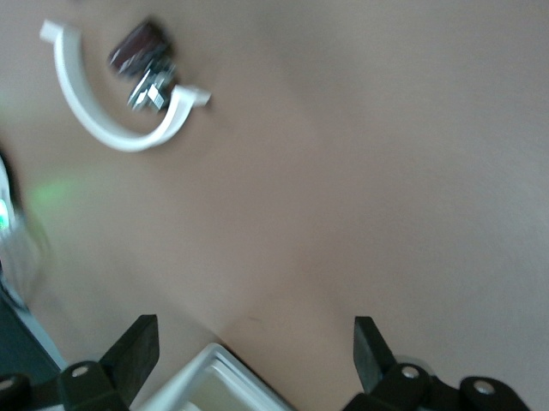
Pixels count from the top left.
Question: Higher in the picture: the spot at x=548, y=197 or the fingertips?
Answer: the spot at x=548, y=197

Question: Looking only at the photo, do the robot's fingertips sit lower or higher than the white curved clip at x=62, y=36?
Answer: lower

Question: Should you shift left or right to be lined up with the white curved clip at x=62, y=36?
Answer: left

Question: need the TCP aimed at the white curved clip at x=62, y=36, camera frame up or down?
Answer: up

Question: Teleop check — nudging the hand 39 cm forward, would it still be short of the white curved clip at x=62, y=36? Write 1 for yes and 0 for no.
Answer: 0

